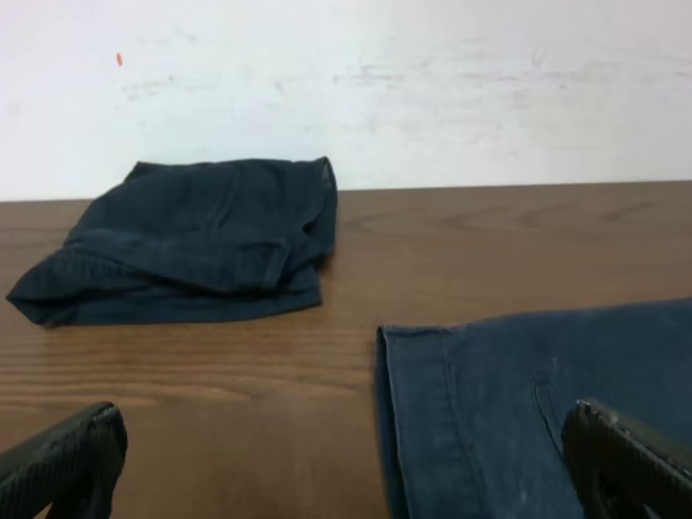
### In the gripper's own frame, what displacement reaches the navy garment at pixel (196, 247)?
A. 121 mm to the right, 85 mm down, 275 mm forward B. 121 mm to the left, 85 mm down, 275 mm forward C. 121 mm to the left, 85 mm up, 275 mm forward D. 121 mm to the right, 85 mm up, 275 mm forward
B.

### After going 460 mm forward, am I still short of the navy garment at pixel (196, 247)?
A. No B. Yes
A.

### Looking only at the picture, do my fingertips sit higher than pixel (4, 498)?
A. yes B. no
A.

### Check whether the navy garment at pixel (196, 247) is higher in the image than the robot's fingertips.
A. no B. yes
B.

